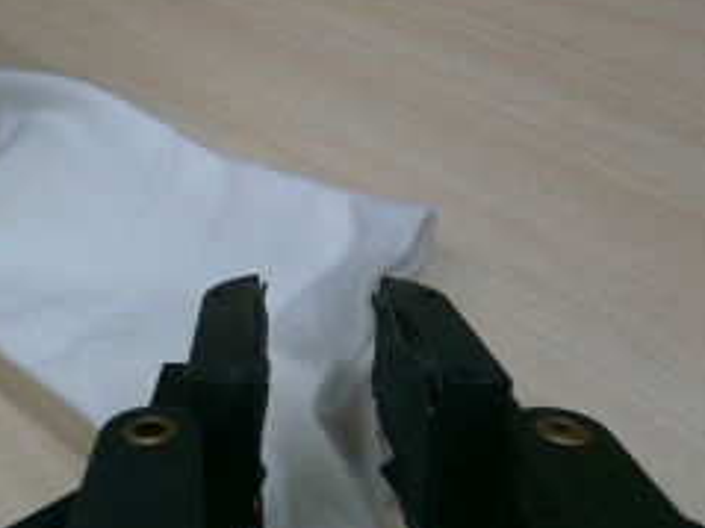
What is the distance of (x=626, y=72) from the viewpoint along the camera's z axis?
204 mm

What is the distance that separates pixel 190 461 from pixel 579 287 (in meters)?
0.13

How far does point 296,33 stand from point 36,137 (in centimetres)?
9.3

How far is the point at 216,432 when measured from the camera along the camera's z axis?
0.07 m

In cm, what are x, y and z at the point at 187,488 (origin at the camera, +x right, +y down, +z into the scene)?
(-1.5, 2.1, 5.8)

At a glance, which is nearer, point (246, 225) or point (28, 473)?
point (28, 473)

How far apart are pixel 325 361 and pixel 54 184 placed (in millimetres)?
104

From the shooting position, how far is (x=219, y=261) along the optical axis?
16.4 cm

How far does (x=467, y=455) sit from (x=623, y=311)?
4.01 inches

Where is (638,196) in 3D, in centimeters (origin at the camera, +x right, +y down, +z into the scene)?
(7.3, -1.7, 17.9)

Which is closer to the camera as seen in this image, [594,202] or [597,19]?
[594,202]

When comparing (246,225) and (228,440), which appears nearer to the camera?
(228,440)

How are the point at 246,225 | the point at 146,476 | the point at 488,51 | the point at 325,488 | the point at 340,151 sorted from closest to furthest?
the point at 146,476, the point at 325,488, the point at 246,225, the point at 340,151, the point at 488,51

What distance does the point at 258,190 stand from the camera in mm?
171

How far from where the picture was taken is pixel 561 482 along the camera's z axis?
0.06 metres

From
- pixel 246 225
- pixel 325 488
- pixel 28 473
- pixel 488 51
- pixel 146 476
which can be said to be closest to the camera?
pixel 146 476

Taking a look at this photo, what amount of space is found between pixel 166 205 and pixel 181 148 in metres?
0.02

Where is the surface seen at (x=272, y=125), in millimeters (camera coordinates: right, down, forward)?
(-25, -43, 198)

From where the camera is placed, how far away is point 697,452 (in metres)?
0.14

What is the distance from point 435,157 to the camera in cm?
18.8

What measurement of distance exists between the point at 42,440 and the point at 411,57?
0.517ft

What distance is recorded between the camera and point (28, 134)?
0.19m

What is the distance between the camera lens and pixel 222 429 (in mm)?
71
